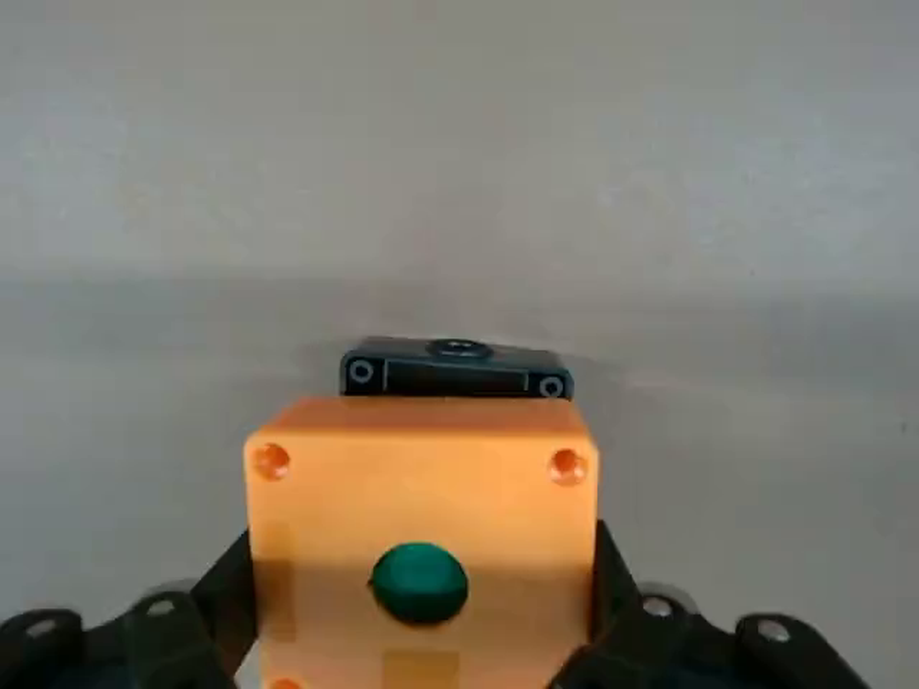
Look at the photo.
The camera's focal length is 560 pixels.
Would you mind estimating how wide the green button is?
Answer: 2.1 cm
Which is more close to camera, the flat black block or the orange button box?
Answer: the orange button box
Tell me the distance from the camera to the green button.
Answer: 12.6 cm
